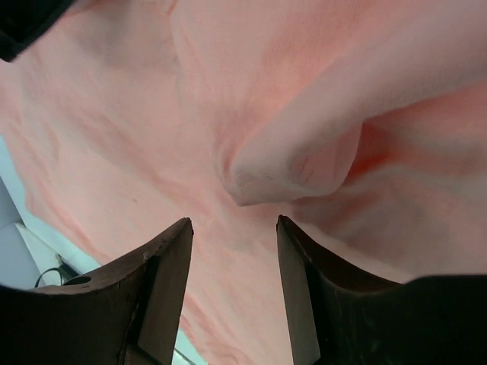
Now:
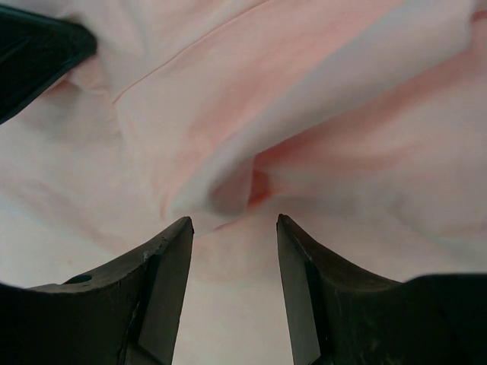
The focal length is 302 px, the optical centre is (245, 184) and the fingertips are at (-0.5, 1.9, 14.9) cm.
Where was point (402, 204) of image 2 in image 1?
out of view
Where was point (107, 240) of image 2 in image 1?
[167, 186]
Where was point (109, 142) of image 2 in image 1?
[166, 70]
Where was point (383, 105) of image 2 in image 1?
out of view
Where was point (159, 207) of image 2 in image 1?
[223, 160]
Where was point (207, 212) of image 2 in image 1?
[283, 180]
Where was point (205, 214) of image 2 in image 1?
[280, 182]
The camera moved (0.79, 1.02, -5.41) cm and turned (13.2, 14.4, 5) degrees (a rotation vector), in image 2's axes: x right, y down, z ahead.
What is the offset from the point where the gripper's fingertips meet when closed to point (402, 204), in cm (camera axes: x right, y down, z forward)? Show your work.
Match in image 1: out of view, so can't triangulate
Estimated depth: about 14.7 cm
Right of the camera: about 7.8 cm
Down from the camera: about 1.0 cm
Offset = (right, down, depth) - fingertips = (7.8, 1.0, 14.7) - (-0.5, 1.9, 14.9) = (8.3, -0.9, -0.2) cm
Would closing now pinch that exact spot? no
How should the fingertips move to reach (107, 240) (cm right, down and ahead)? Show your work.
Match in image 1: (167, 186)
Lens distortion: small
With the camera's turn undone = (167, 186) rotated by (-13.2, -14.4, -5) degrees = (78, 273)
Disparity in y = 273 - 240 = 33 px
Pixels from centre = 273 - 184 = 89 px
Depth = (focal length * move down - pixels from centre * move ahead) / disparity = (302 * 1.02 - 89 * (-5.41)) / 33 = (308.04 - (-481.49)) / 33 = 789.53 / 33 = 23.9 cm
Right of the camera = (x - centre x) * depth / focal length = (107 - 245) * 23.9 / 302 = -10.9 cm
Down from the camera = (y - centre y) * depth / focal length = (240 - 184) * 23.9 / 302 = 4.4 cm
Offset = (right, down, depth) - fingertips = (-10.9, 4.4, 23.9) - (-0.5, 1.9, 14.9) = (-10.4, 2.5, 9.0) cm
Would closing now pinch that exact spot? no
